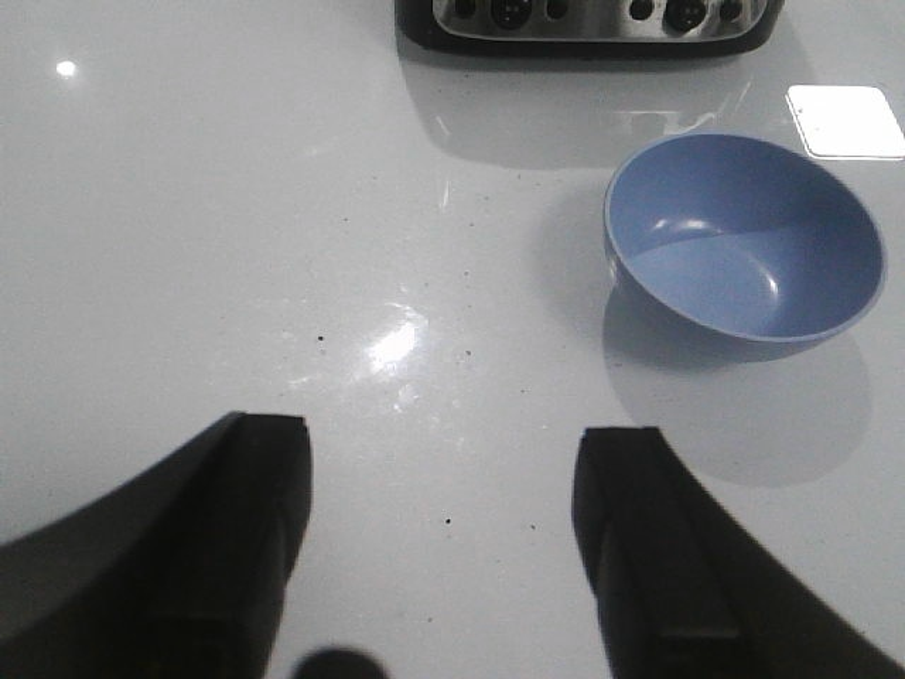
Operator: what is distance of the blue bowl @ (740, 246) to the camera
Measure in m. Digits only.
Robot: 0.396
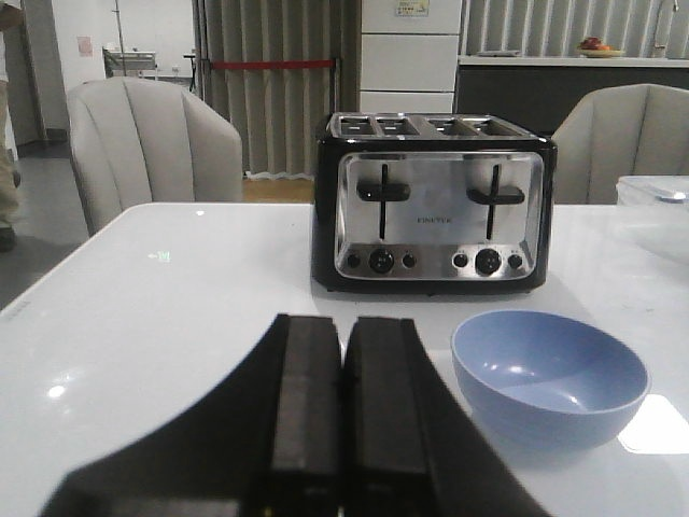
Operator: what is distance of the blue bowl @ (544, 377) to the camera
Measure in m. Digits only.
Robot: 0.432
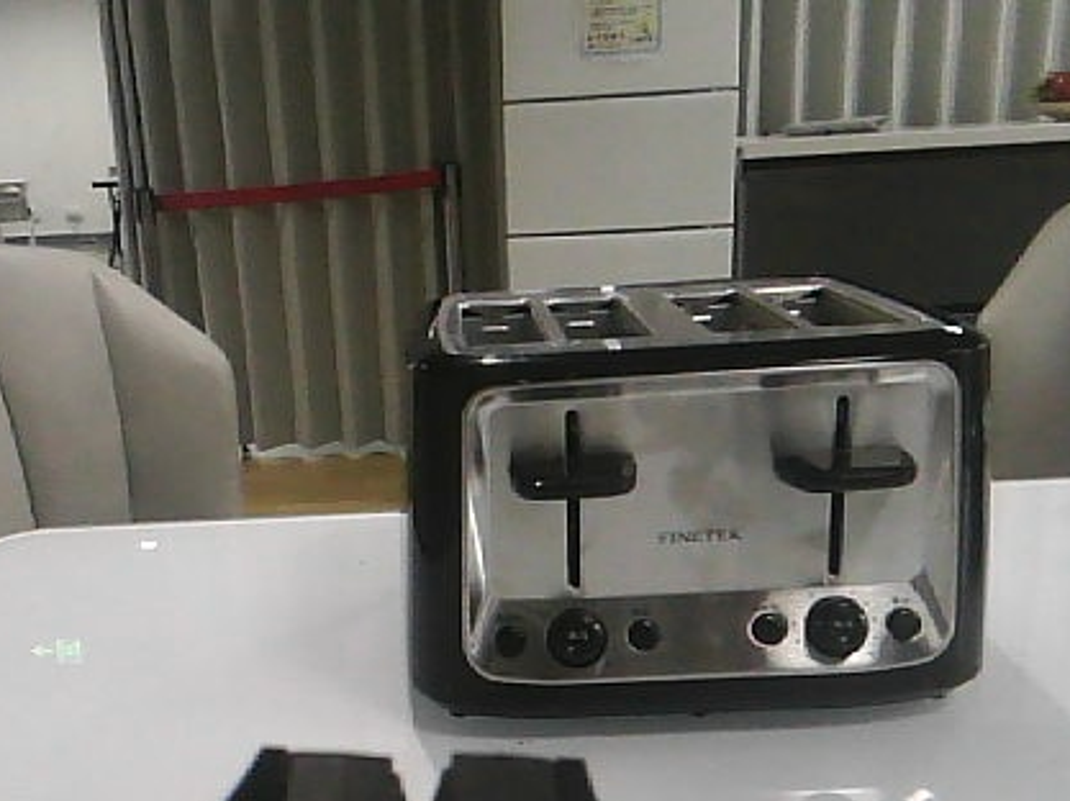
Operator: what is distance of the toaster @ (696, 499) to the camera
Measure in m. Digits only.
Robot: 0.547
